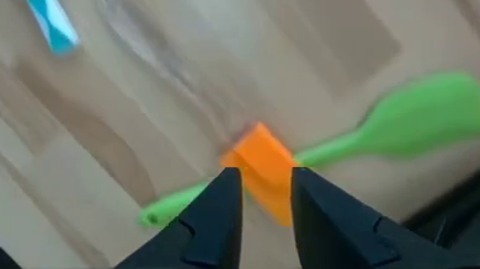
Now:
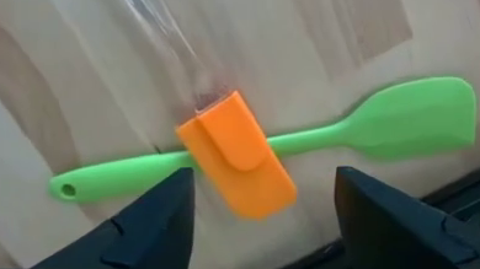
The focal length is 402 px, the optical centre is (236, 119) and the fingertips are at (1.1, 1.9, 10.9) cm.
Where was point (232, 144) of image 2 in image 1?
[263, 165]
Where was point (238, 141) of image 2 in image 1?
[268, 162]
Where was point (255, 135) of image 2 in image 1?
[281, 155]
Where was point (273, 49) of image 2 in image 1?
[284, 85]
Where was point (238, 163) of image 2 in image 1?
[272, 180]
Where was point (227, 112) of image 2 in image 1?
[255, 140]
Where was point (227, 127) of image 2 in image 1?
[257, 152]
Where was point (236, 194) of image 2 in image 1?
[276, 206]
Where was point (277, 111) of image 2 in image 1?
[300, 132]
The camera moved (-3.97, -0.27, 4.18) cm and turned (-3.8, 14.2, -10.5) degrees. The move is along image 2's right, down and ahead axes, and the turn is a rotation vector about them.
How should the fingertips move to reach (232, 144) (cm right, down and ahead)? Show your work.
In image 1: (263, 165)
Lens distortion: small
With the camera's turn undone = (263, 165) rotated by (3.8, -14.2, 10.5) degrees = (157, 134)
Shift in x = 157 − 232 = -75 px
Pixels from centre = 157 − 236 = -79 px
Depth = (focal length × move right − pixels from centre × move ahead) ÷ shift = (402 × (-3.97) − (-79) × 4.18) ÷ (-75) = (-1595.94 − (-330.22)) ÷ (-75) = -1265.72 ÷ (-75) = 16.9 cm
Right of the camera = (x − centre x) × depth ÷ focal length = (232 − 236) × 16.9 ÷ 402 = -0.2 cm
Down from the camera = (y − centre y) × depth ÷ focal length = (144 − 119) × 16.9 ÷ 402 = 1.1 cm
From the fingertips = (right, down, depth) − fingertips = (-0.2, 1.1, 16.9) − (1.1, 1.9, 10.9) = (-1.3, -0.8, 6.0) cm
Would closing now pinch that exact spot? no
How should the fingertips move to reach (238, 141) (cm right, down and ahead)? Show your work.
In image 1: (268, 162)
Lens distortion: small
With the camera's turn undone = (268, 162) rotated by (3.8, -14.2, 10.5) degrees = (162, 132)
Shift in x = 162 − 238 = -76 px
Pixels from centre = 162 − 236 = -74 px
Depth = (focal length × move right − pixels from centre × move ahead) ÷ shift = (402 × (-3.97) − (-74) × 4.18) ÷ (-76) = (-1595.94 − (-309.32)) ÷ (-76) = -1286.62 ÷ (-76) = 16.9 cm
Right of the camera = (x − centre x) × depth ÷ focal length = (238 − 236) × 16.9 ÷ 402 = 0.1 cm
Down from the camera = (y − centre y) × depth ÷ focal length = (141 − 119) × 16.9 ÷ 402 = 0.9 cm
From the fingertips = (right, down, depth) − fingertips = (0.1, 0.9, 16.9) − (1.1, 1.9, 10.9) = (-1.0, -1.0, 6.0) cm
Would closing now pinch that exact spot? no
